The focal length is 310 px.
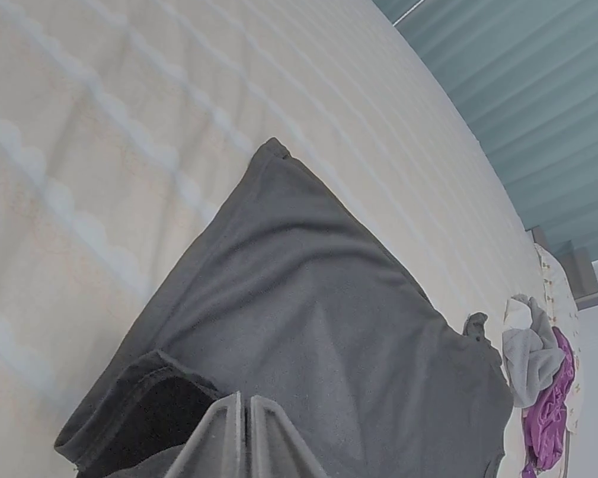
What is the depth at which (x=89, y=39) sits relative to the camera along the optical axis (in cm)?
19.2

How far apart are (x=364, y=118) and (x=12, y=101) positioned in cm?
43.9

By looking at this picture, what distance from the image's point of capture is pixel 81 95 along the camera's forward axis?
6.83 inches

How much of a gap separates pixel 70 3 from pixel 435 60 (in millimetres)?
1522

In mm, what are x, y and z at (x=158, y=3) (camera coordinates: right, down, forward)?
(-142, -260, 262)

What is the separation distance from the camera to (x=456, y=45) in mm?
1217

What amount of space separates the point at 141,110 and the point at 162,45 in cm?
9.4

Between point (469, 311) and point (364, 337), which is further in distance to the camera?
point (469, 311)

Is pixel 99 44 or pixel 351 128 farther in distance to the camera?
pixel 351 128

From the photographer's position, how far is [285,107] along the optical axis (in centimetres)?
32.9

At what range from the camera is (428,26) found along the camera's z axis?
120.3cm

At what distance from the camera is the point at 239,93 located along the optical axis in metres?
0.28

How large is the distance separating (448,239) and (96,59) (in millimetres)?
549

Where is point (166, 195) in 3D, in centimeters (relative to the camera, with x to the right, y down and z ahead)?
(-9.0, -3.1, 19.7)

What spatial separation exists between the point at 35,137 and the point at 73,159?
1.16 inches

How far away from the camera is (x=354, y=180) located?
1.199ft

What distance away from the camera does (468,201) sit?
2.314 ft

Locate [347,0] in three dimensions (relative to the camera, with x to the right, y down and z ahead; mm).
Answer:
(165, -699, 779)

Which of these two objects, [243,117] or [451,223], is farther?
[451,223]

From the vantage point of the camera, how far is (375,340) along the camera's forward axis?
0.29 metres

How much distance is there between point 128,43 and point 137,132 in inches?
4.06

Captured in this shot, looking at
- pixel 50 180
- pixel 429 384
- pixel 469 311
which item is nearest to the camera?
pixel 50 180

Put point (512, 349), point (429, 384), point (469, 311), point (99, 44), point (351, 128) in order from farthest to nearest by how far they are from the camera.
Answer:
1. point (512, 349)
2. point (469, 311)
3. point (351, 128)
4. point (429, 384)
5. point (99, 44)
